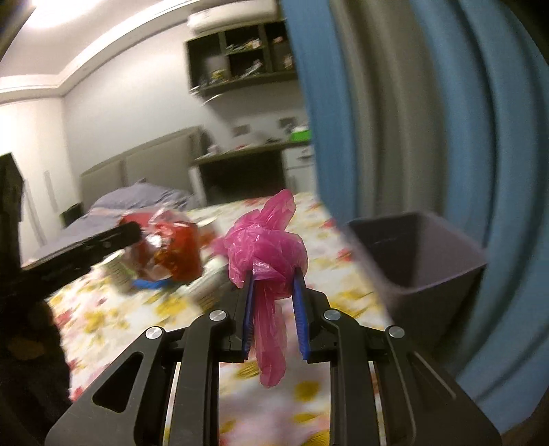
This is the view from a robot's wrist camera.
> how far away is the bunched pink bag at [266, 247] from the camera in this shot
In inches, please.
The bunched pink bag at [266, 247] has a depth from the camera of 4.6 inches.
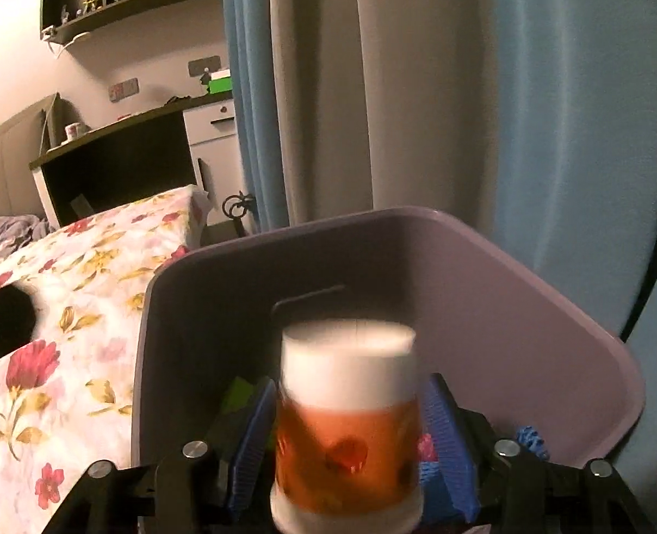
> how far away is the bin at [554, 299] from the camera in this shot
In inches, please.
The bin at [554, 299] has a depth from the camera of 6.8 inches.
